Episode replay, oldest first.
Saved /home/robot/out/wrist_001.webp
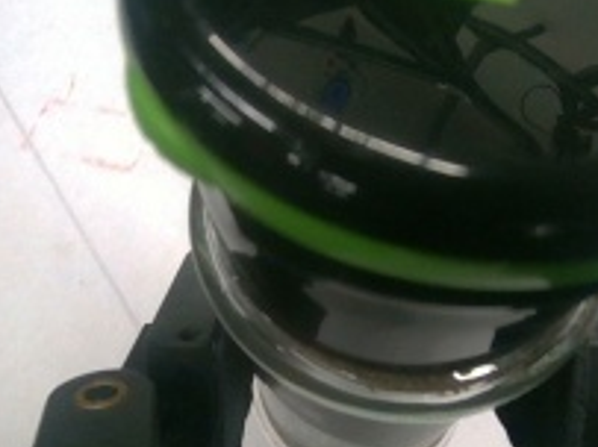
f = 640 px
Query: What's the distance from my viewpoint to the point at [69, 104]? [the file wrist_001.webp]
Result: Around 23.6 cm.
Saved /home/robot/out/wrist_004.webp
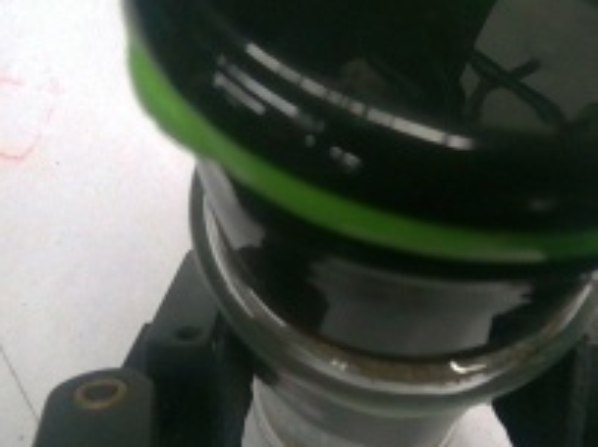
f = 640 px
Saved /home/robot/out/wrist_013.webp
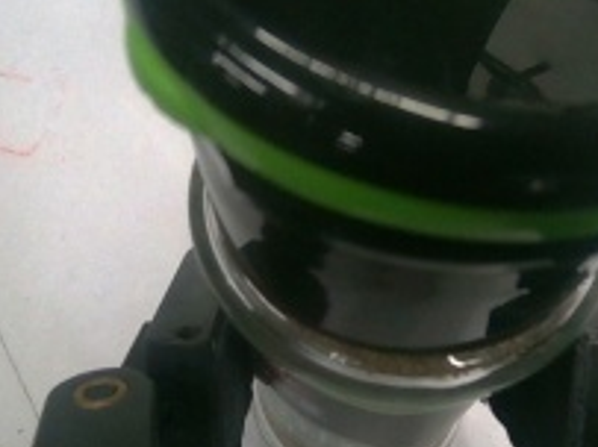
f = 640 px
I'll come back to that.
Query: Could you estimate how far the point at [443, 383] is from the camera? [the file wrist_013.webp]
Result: Around 5.4 cm.
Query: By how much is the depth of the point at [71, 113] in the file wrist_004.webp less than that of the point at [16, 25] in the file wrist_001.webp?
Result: 9.1 cm.
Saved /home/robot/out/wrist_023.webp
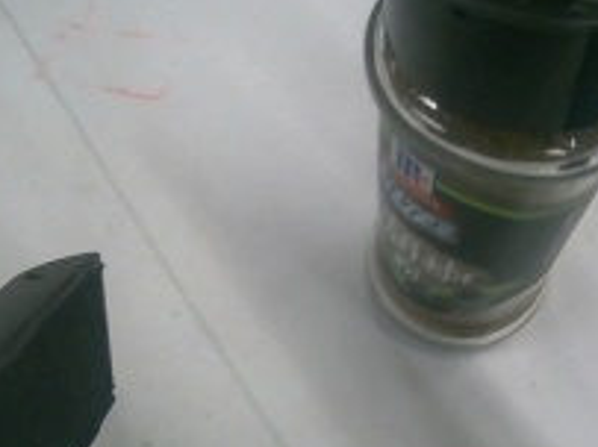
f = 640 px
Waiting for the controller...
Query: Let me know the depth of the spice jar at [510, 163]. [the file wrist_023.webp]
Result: Around 8.1 cm.
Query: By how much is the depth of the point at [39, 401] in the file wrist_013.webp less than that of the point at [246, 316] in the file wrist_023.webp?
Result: 2.4 cm.
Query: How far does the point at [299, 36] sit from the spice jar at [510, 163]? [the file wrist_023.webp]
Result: Around 13.0 cm.
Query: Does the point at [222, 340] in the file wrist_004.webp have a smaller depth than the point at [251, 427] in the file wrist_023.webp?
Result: Yes.
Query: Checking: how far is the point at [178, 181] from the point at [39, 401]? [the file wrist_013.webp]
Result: Around 5.9 cm.
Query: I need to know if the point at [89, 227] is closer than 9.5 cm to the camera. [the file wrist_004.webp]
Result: No.
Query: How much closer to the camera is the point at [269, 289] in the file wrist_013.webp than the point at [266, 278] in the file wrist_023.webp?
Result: 10.6 cm.
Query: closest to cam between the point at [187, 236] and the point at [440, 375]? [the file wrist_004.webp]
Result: The point at [440, 375].
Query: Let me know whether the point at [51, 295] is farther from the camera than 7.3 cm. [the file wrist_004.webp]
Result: Yes.
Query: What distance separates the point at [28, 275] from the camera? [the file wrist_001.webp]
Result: Around 20.0 cm.
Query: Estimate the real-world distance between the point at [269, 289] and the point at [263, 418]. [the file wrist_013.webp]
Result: Around 7.7 cm.
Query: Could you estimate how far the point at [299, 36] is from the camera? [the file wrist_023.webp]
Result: Around 19.8 cm.
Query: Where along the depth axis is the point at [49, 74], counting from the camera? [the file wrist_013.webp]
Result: Around 17.5 cm.
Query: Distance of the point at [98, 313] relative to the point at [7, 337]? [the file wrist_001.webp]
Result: Around 2.7 cm.
